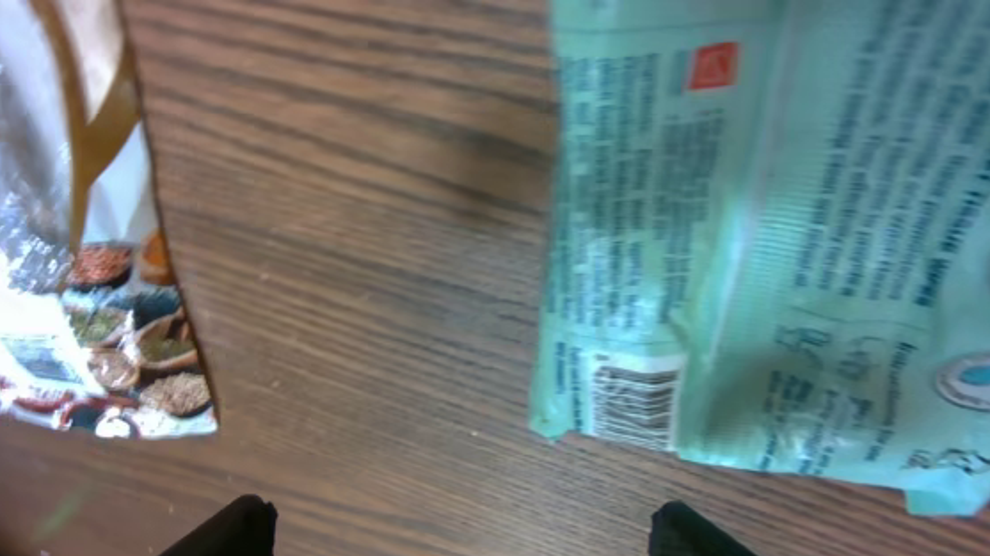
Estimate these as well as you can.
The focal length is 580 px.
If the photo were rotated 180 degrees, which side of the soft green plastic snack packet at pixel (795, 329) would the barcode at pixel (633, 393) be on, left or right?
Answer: right
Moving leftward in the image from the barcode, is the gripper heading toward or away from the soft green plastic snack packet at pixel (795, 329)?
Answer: away from
